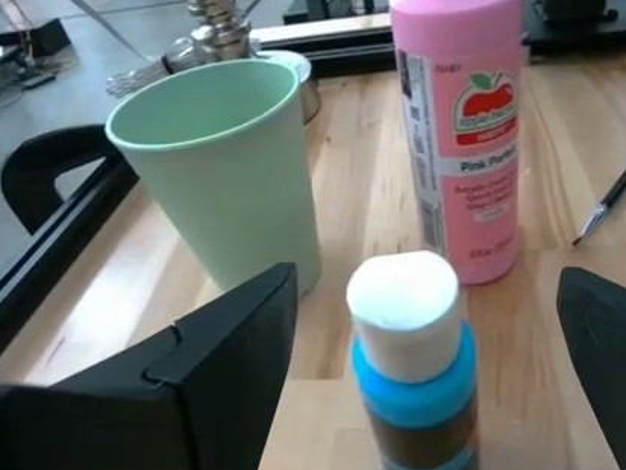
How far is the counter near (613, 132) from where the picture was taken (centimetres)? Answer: 33.7 cm
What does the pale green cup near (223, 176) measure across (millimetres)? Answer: 69 mm
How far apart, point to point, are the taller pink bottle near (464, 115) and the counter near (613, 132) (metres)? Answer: 0.196 m
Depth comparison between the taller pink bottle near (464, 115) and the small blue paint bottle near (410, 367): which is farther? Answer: The taller pink bottle
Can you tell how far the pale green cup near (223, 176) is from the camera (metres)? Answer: 0.192 m
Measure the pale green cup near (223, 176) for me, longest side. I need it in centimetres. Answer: 10.8 cm
